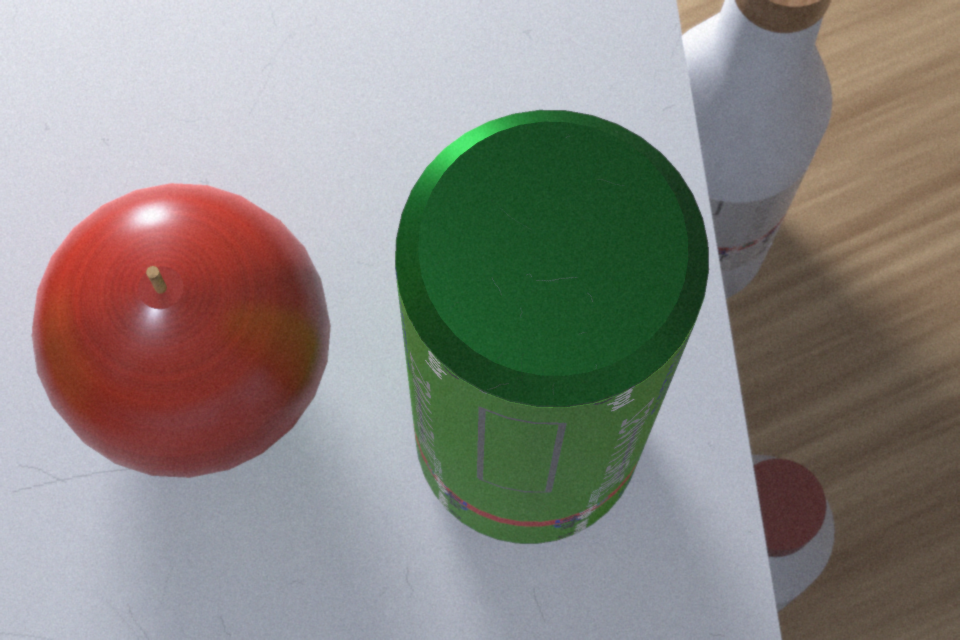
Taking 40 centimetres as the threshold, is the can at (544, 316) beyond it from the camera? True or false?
false

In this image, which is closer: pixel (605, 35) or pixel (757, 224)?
pixel (605, 35)

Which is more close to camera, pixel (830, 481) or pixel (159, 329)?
pixel (159, 329)

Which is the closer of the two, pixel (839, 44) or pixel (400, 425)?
pixel (400, 425)

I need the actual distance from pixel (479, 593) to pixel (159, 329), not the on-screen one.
10.0 centimetres

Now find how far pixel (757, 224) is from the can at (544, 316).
36.4 centimetres

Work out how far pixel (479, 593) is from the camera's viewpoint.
41.2 centimetres

